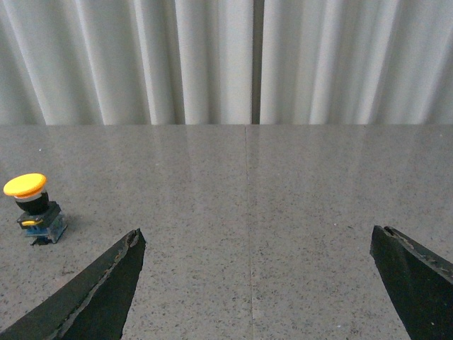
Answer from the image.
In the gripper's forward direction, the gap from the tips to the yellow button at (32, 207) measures 163 mm.
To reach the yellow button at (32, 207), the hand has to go left.
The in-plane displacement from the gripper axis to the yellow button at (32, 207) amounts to 216 mm to the left and 111 mm down.
